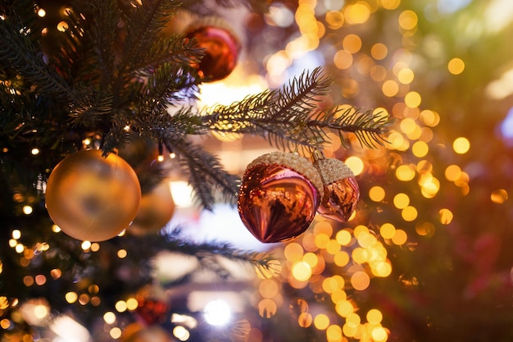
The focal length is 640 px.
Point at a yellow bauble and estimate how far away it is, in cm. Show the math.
Location: (93, 195)
Endpoints: (46, 196), (140, 194)
Size in the image = sqrt((140 - 46)^2 + (196 - 194)^2) = 94 px
Real size: about 7.6 cm
Depth = focal length * real size / size in the image = 640 * 7.6 / 94 = 51.7 cm
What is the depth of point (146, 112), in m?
0.505
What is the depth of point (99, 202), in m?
0.511
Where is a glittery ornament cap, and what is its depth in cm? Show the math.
Location: (292, 165)
Endpoints: (260, 156), (321, 180)
Size in the image = sqrt((321 - 260)^2 + (180 - 156)^2) = 66 px
Real size: about 5.0 cm
Depth = focal length * real size / size in the image = 640 * 5.0 / 66 = 48.5 cm
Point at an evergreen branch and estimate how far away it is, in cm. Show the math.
Location: (296, 116)
Endpoints: (207, 111), (388, 122)
Size in the image = sqrt((388 - 207)^2 + (122 - 111)^2) = 181 px
Real size: about 14.7 cm
Depth = focal length * real size / size in the image = 640 * 14.7 / 181 = 52.0 cm
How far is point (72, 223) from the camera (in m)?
0.508
